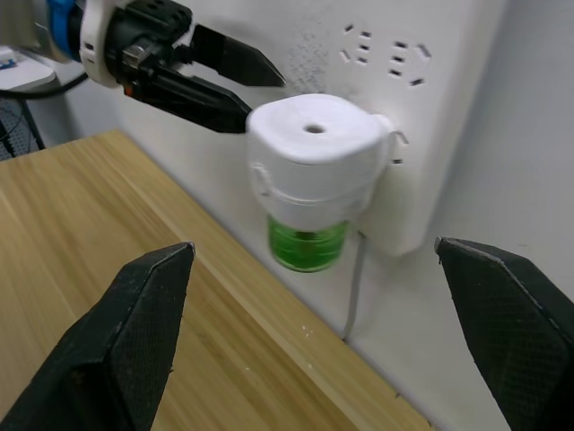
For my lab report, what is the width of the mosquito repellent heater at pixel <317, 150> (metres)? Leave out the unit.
0.068

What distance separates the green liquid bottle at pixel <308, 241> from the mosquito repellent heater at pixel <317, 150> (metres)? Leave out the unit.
0.054

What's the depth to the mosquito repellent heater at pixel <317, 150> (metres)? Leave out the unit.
0.147

